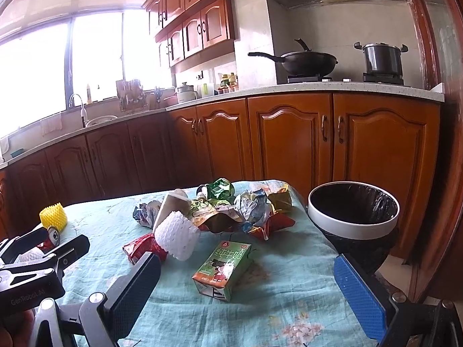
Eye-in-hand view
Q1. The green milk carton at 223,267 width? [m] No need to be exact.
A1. 0.05 metres

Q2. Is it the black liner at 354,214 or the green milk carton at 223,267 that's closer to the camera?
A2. the green milk carton

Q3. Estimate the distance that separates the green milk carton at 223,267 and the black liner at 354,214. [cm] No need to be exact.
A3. 38 centimetres

